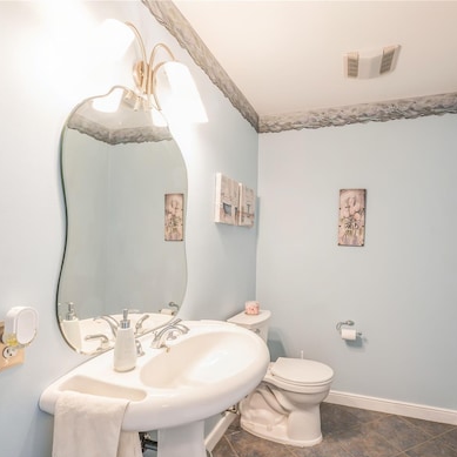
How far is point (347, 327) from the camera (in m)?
2.353
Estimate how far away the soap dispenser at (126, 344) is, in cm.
98.8
